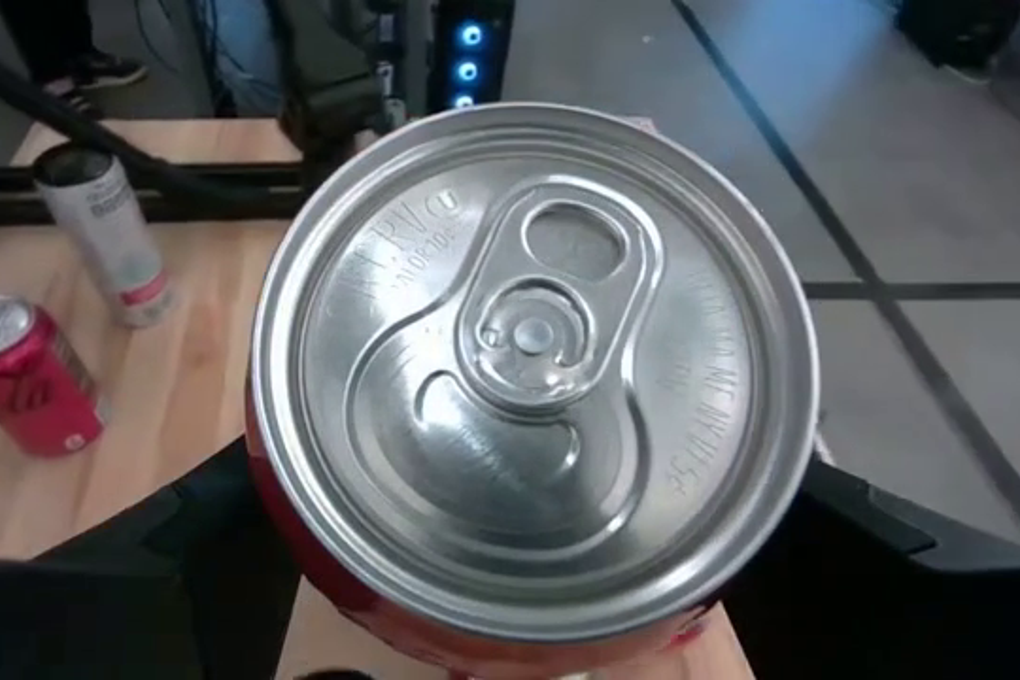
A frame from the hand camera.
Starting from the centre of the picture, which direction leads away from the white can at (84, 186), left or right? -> right
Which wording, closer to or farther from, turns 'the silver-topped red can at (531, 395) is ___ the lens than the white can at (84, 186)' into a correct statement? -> closer to
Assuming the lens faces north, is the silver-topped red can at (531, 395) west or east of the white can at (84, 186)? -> east
